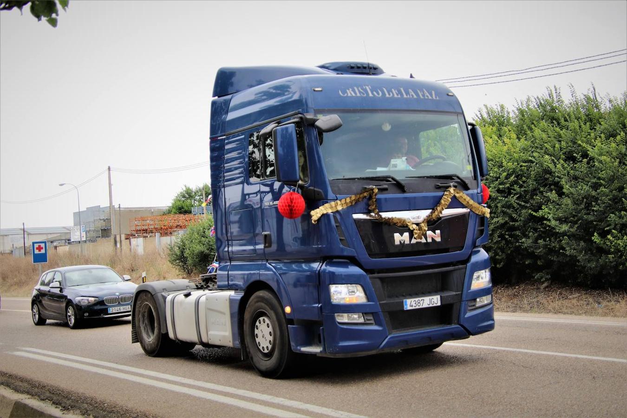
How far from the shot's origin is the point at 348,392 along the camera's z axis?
7000 mm

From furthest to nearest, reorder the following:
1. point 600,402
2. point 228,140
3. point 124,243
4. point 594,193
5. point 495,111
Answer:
point 124,243, point 495,111, point 594,193, point 228,140, point 600,402

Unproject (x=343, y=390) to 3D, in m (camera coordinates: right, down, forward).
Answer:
(0.30, 1.83, 7.11)

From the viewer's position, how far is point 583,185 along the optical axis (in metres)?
13.4

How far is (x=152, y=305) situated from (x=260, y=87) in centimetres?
418

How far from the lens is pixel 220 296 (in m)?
8.99

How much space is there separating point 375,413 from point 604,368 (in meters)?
2.75

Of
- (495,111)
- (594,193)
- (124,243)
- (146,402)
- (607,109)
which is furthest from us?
(124,243)

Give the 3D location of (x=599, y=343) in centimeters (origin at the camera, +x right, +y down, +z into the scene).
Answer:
(362, 170, 896)

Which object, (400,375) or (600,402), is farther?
(400,375)

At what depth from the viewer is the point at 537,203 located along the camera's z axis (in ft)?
47.8

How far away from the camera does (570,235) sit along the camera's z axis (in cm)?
1371

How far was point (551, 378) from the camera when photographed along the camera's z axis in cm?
694

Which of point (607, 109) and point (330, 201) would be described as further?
point (607, 109)

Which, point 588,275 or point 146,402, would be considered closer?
point 146,402

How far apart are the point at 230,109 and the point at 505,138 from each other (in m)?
9.04

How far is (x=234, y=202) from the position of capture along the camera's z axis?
882 cm

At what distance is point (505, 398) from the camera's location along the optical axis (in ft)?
20.4

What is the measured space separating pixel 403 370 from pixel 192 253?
1920 centimetres

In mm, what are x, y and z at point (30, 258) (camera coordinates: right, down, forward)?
(-21455, 3755, 53781)

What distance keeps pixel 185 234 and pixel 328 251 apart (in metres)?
21.5

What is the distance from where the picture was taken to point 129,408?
695cm

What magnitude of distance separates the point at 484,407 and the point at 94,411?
3713 millimetres
